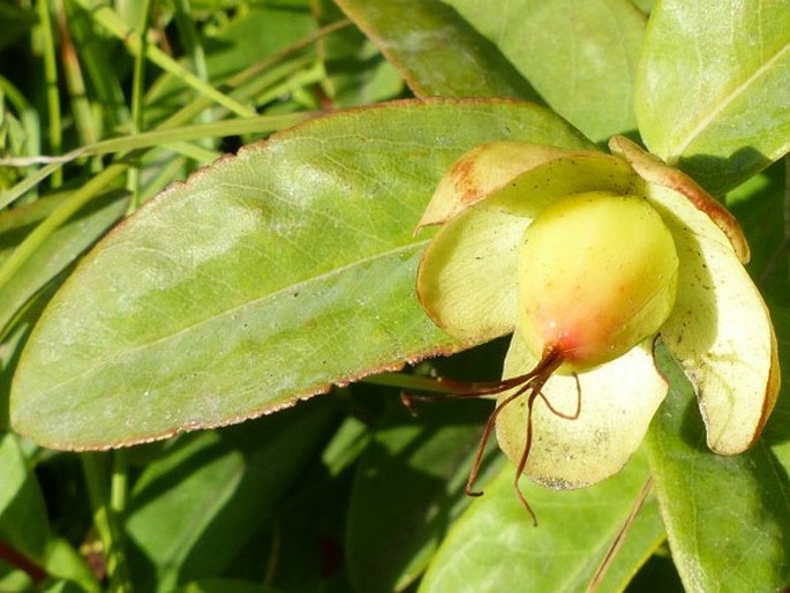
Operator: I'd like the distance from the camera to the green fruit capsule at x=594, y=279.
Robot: approximately 12.4 cm
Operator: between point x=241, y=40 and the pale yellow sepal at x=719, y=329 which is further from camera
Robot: point x=241, y=40
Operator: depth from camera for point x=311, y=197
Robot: approximately 14.2 cm
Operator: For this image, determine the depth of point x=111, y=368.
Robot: approximately 14.1 cm
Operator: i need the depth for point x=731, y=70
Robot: approximately 13.9 cm
